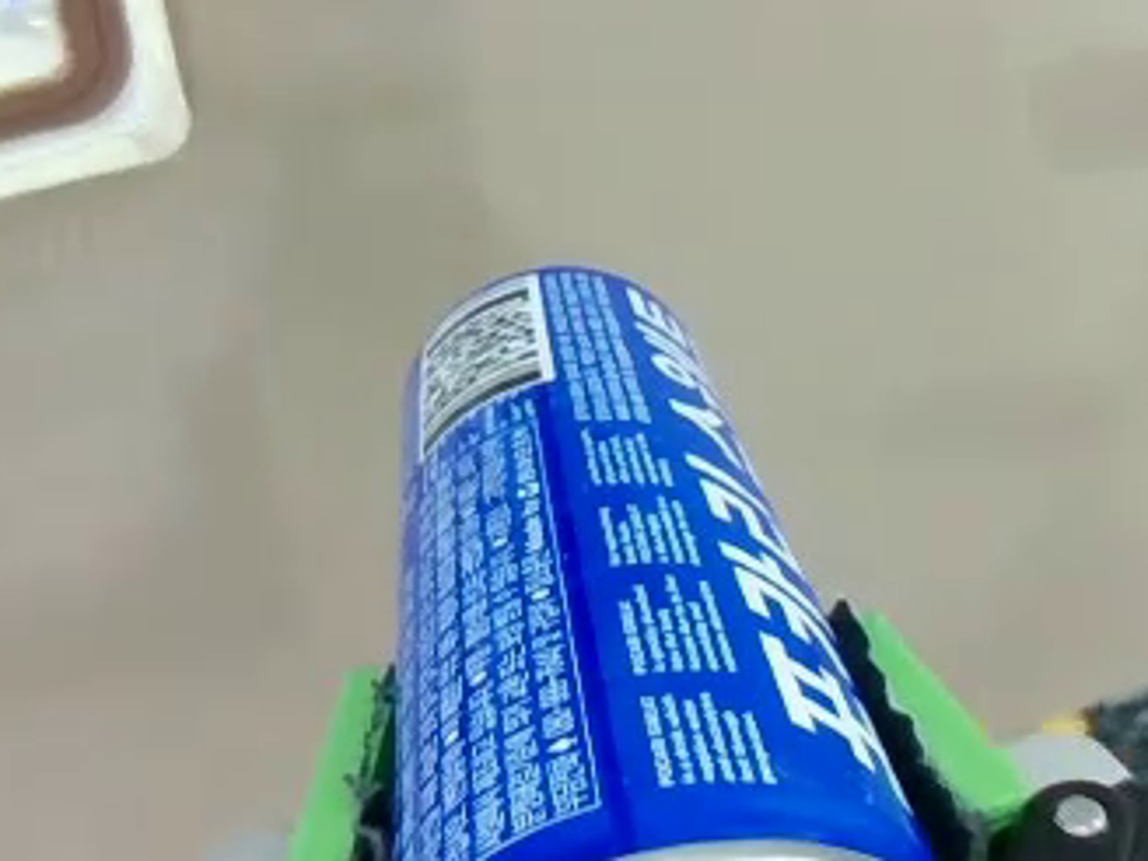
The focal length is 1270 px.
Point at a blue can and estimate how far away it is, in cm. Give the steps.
Location: (610, 607)
Edge pixels: (393, 712), (854, 682)
Size in the image = sqrt((854 - 393)^2 + (712 - 682)^2) = 462 px
Actual size: about 4.6 cm
Depth = focal length * actual size / size in the image = 1270 * 4.6 / 462 = 12.6 cm
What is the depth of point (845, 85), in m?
0.529
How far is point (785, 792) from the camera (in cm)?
9.8
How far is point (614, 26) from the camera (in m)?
0.506
